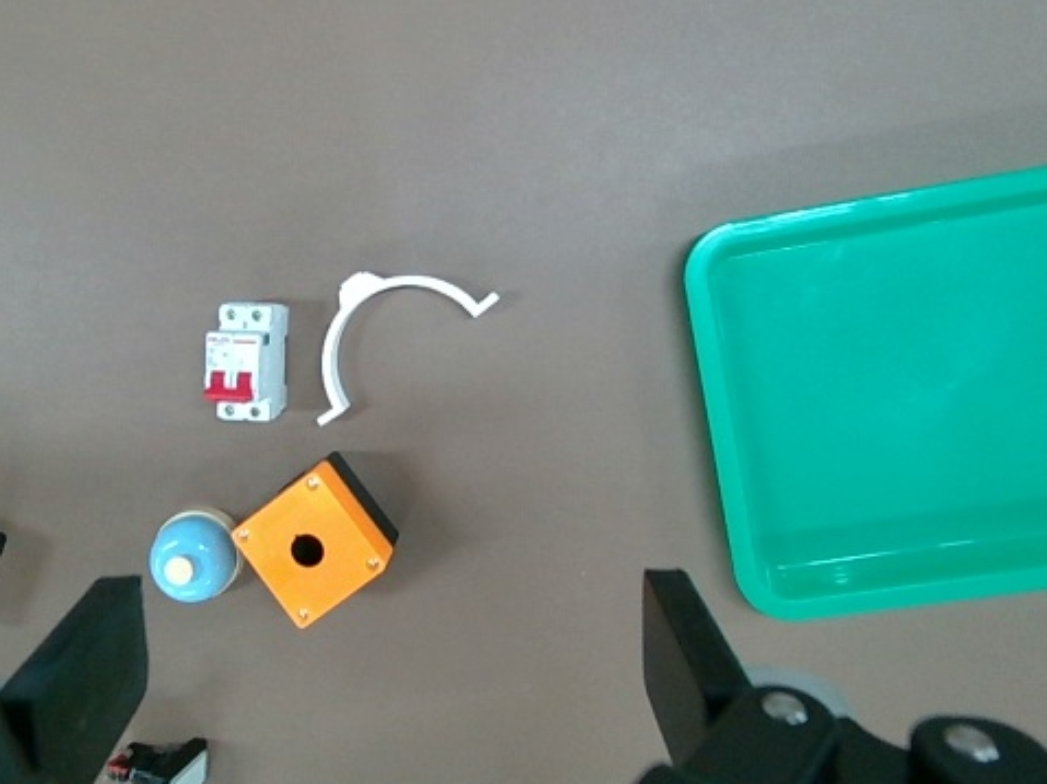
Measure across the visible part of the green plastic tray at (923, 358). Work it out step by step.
Real size: about 26.3 cm
Opposite edges: (911, 191), (973, 595)
Apparent size = sqrt((973 - 911)^2 + (595 - 191)^2) = 409 px
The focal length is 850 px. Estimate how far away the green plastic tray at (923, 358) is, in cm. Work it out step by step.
Depth = focal length * real size / apparent size = 850 * 26.3 / 409 = 54.7 cm
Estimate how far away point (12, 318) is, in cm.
62.2
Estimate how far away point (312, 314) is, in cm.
59.9
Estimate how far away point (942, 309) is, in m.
0.553
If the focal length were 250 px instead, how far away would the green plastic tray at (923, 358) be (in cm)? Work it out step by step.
Depth = focal length * real size / apparent size = 250 * 26.3 / 409 = 16.1 cm
